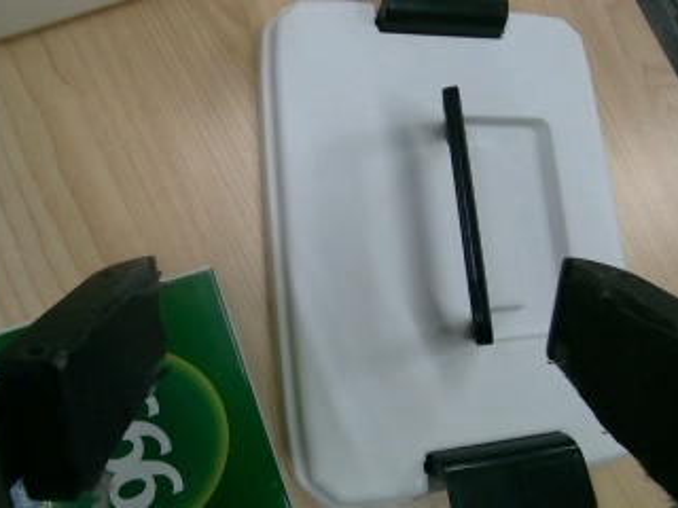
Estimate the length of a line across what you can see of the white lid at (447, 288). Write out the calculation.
True span ≈ 19.5 cm
Opposite edges: (429, 36), (459, 446)
Span in pixels = √((459 - 429)² + (446 - 36)²) = 411 px
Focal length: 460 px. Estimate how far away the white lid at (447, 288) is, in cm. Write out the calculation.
Distance = focal length · true span / span in pixels = 460 · 19.5 / 411 = 21.8 cm
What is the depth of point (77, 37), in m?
0.221
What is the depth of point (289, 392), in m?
0.207
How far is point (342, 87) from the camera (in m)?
0.216
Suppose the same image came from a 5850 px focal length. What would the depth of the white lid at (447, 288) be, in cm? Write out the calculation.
Distance = focal length · true span / span in pixels = 5850 · 19.5 / 411 = 277.6 cm
